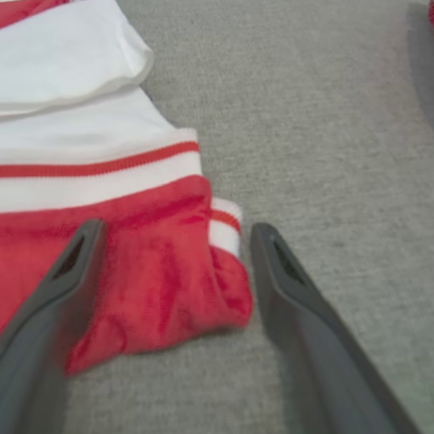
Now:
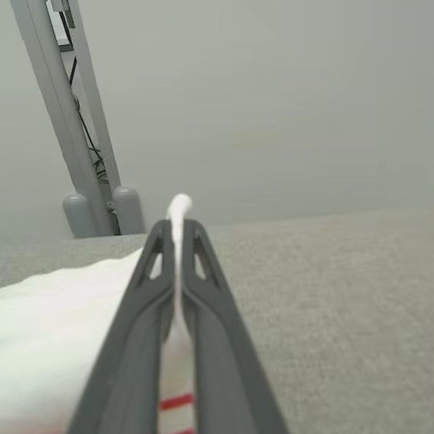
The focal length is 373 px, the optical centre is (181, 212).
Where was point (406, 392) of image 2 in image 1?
[259, 27]
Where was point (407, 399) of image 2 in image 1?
[258, 30]
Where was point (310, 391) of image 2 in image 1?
[178, 29]
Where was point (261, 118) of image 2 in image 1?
out of view
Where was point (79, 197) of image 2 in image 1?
hidden
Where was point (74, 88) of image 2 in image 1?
out of view
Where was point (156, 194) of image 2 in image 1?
hidden
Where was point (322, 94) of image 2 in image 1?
out of view
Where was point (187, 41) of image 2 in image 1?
out of view
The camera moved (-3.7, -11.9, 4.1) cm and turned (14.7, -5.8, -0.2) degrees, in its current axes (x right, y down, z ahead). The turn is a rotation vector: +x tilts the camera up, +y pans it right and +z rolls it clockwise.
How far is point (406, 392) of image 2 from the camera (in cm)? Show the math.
In image 1: (259, 27)
Lens distortion: too large to triangulate
Depth: about 15.5 cm
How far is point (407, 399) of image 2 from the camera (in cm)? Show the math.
In image 1: (258, 30)
Lens distortion: too large to triangulate
Depth: about 15.2 cm
